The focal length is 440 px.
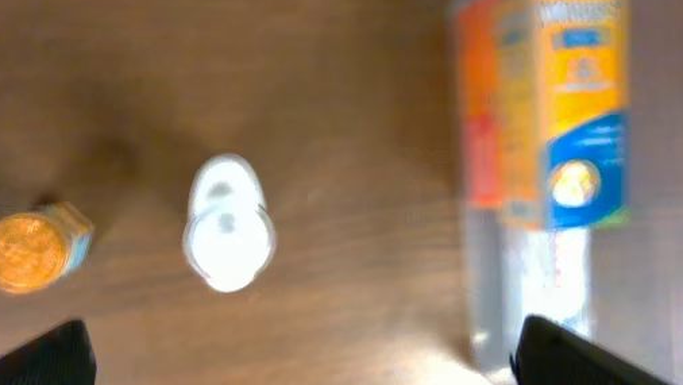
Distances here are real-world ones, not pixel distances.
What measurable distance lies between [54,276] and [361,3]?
0.262 metres

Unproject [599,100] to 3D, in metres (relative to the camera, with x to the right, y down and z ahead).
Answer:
(0.150, -0.054, 0.265)

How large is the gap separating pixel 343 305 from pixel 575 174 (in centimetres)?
17.2

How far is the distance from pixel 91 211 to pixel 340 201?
0.543 feet

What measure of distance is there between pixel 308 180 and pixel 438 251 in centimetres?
11.4

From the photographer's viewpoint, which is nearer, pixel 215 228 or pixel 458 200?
pixel 215 228

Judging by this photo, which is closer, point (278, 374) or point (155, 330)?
point (155, 330)

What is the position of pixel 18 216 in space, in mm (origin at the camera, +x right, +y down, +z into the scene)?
(-166, 13, 212)

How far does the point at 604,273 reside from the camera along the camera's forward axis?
38.2cm

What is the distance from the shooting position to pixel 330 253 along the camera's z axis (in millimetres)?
313

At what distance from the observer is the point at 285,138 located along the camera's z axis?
30.2 cm

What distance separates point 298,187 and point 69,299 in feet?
0.539

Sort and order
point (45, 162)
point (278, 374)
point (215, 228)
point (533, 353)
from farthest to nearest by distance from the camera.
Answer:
point (278, 374) → point (45, 162) → point (215, 228) → point (533, 353)

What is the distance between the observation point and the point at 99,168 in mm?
268

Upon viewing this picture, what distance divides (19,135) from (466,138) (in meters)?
0.300

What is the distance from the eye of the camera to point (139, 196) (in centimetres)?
27.6

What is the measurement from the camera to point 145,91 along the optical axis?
0.900ft

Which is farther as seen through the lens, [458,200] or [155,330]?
[458,200]

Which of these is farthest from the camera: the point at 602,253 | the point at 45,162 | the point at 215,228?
the point at 602,253

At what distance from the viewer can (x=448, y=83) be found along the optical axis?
33.6 centimetres

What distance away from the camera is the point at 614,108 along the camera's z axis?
0.268m

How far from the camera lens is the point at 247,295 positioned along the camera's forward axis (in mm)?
298

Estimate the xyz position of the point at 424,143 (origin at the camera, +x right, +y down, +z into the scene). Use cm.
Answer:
(6.1, -3.6, 33.2)
